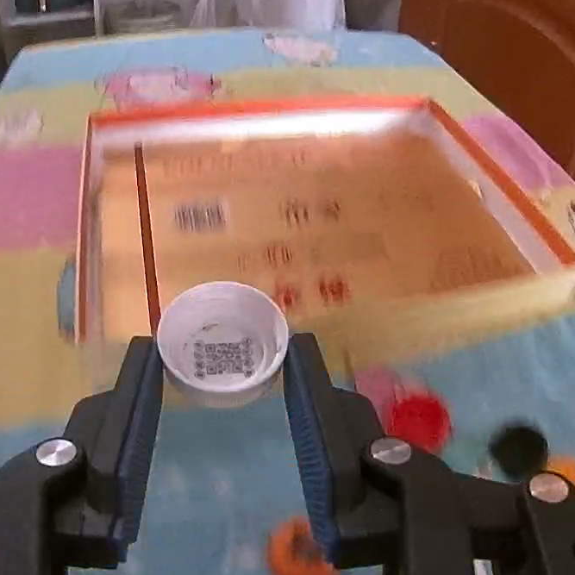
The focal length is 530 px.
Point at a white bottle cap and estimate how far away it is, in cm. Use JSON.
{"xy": [222, 334], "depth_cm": 12.8}
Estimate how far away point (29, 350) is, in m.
0.262
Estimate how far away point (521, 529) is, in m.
0.057
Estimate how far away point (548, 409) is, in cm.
23.3
